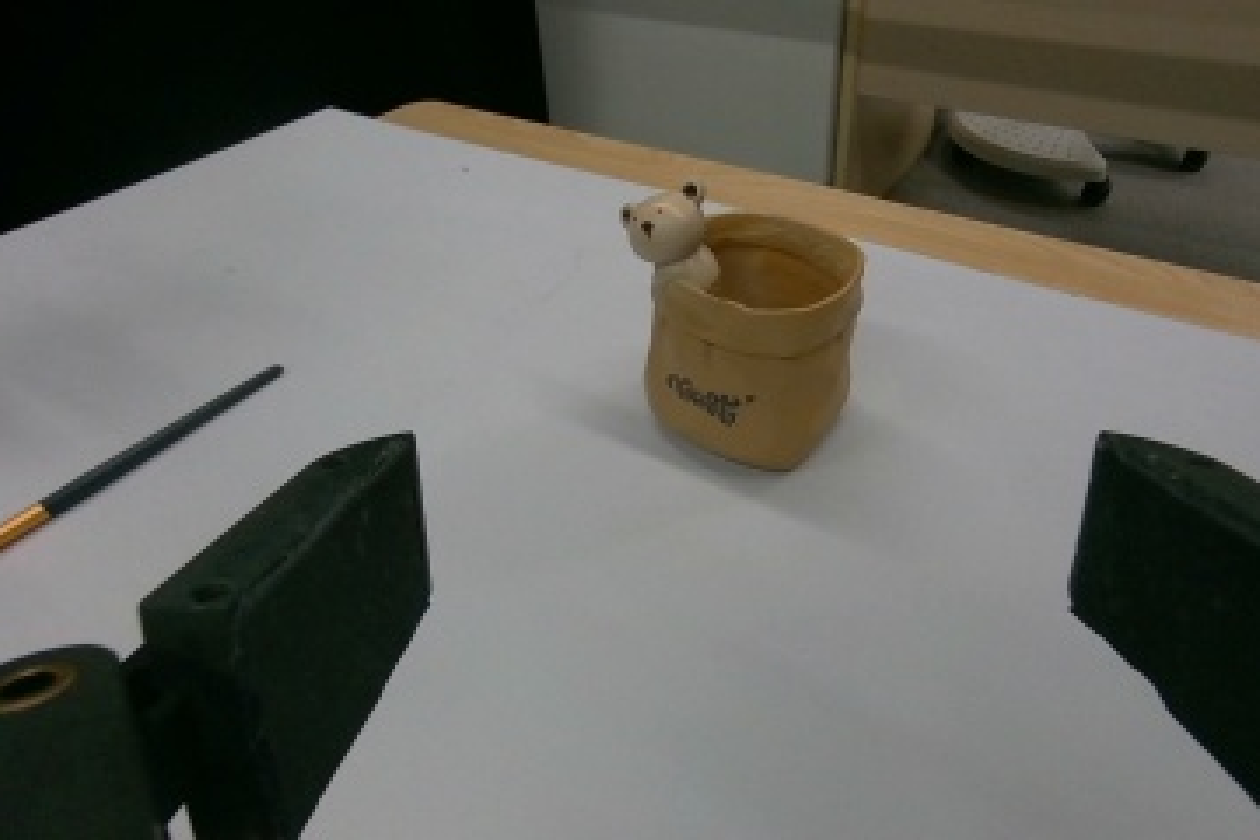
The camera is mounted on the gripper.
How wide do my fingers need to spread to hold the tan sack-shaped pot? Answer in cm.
7 cm.
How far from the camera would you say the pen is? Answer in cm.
31 cm.
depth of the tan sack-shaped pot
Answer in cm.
26 cm.
